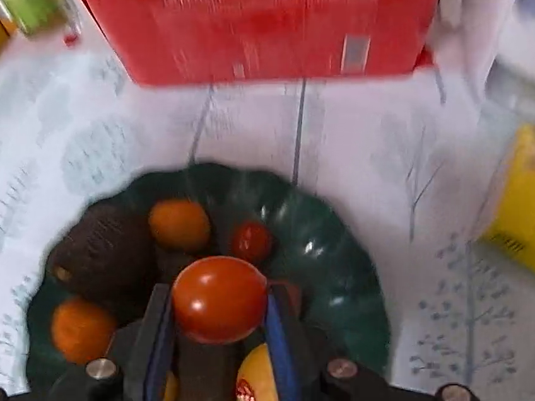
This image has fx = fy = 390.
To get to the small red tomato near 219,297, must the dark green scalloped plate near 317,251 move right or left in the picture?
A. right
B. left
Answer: B. left
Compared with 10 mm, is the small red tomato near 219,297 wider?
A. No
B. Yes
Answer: B. Yes
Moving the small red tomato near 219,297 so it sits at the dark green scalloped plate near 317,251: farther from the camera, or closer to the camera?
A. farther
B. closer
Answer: A. farther
